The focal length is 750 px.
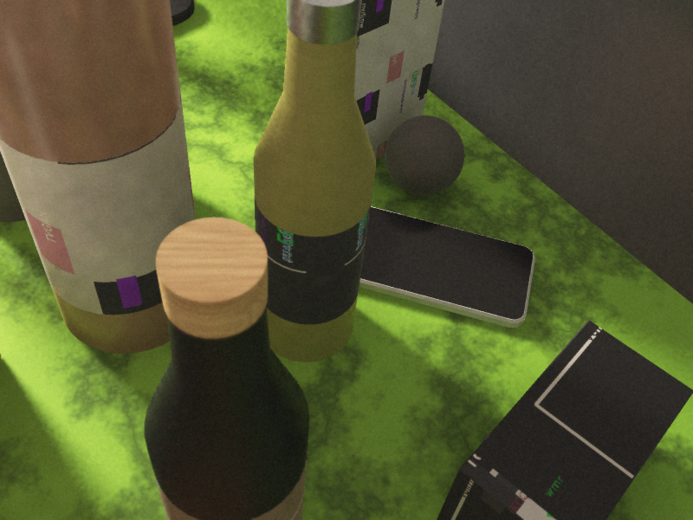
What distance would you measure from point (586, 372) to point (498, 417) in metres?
0.074

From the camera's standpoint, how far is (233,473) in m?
0.252

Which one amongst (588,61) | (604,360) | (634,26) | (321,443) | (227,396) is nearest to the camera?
(227,396)

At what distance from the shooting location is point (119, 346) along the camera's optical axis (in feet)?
1.456

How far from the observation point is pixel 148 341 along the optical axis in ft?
1.465

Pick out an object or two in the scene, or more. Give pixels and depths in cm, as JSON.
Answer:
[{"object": "ball", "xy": [424, 155], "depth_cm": 51.1}, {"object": "phone", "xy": [447, 268], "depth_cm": 50.0}, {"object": "bottle", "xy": [223, 385], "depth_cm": 22.8}]

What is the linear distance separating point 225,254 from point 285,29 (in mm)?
510

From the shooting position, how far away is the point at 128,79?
312mm

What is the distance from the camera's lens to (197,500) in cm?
26.2

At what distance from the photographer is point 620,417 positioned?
0.370 metres

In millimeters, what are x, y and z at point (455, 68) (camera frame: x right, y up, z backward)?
(125, 220, -863)

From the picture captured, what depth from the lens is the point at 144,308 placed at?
1.385ft

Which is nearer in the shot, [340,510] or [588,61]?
[340,510]

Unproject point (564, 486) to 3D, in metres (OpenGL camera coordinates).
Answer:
(0.100, -0.104, -0.345)

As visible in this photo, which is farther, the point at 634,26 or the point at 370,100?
the point at 634,26

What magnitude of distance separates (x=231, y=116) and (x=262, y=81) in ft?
0.166

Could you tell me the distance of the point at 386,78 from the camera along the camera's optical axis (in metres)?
0.515

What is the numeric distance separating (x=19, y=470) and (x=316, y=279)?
188mm
